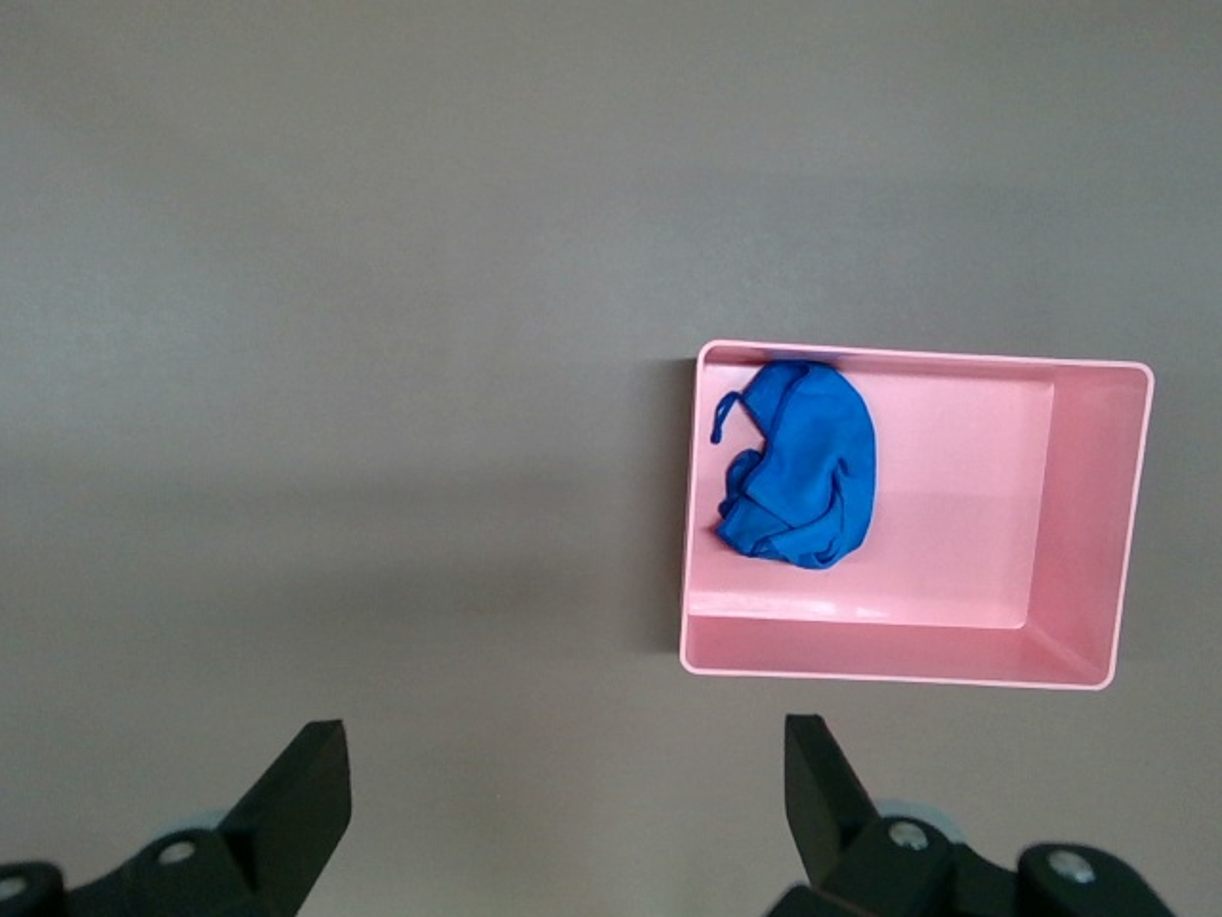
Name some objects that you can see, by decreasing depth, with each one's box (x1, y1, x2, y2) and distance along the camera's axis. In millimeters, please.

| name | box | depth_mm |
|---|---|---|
| pink plastic bin | [682, 340, 1153, 690] | 633 |
| blue cloth | [712, 361, 876, 569] | 582 |

